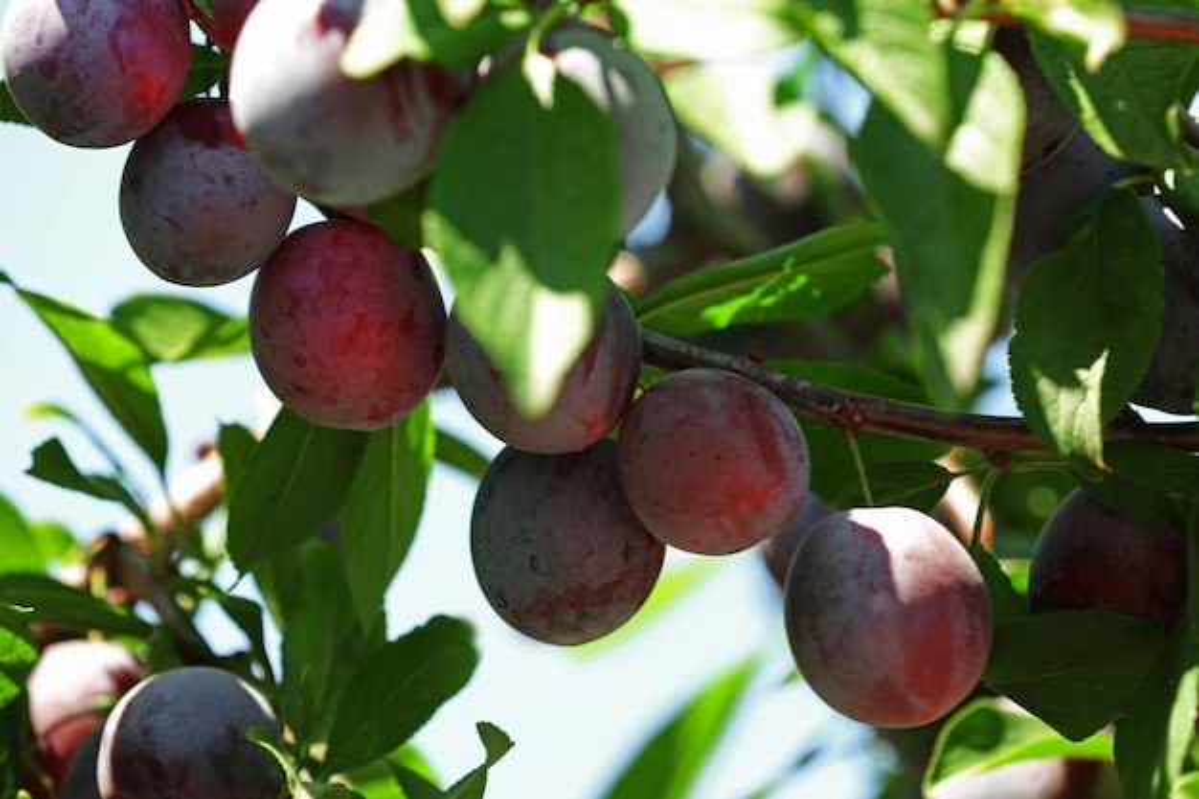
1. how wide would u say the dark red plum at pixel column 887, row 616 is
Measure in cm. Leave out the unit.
4.4
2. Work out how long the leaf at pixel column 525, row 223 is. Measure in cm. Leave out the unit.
6.2
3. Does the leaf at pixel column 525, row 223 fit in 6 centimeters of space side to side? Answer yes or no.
yes
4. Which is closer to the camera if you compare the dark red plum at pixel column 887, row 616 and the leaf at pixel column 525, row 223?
leaf
